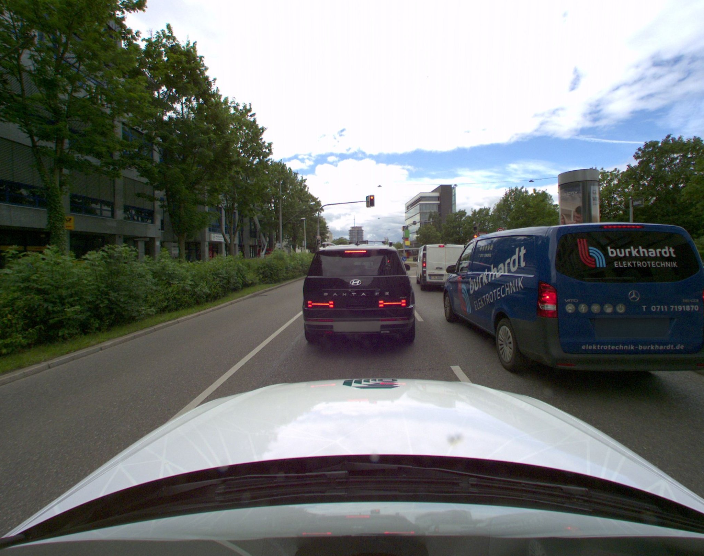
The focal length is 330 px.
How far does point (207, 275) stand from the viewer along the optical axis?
11690 mm

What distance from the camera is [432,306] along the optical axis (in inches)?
380

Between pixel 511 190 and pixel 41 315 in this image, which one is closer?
pixel 41 315

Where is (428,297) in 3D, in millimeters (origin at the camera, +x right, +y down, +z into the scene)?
(2735, 643, 11694)

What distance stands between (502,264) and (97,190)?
23.0m

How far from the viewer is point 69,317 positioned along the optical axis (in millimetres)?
6359

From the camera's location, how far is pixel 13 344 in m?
5.58

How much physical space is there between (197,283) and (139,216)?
635 inches

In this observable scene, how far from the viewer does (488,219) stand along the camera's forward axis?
56041 mm

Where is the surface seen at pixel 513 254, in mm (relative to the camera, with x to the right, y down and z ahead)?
(2108, -298, 4235)

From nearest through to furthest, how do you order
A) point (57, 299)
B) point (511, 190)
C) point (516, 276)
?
point (516, 276) → point (57, 299) → point (511, 190)

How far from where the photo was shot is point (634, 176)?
3274cm

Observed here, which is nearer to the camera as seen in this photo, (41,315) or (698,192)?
(41,315)

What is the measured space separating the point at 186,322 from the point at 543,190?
159ft

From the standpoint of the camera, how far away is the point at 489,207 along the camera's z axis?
57.2 metres

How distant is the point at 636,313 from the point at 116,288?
30.2ft

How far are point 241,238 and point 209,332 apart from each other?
30.7 metres

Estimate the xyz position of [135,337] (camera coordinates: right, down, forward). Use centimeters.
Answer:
(-444, 117, 718)

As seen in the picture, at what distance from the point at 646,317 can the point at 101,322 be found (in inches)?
366

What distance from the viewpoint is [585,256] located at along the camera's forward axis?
3.33 metres

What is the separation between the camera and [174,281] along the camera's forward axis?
10033 mm

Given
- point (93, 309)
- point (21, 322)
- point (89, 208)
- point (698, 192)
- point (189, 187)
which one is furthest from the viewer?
point (698, 192)

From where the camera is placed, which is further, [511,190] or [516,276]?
[511,190]
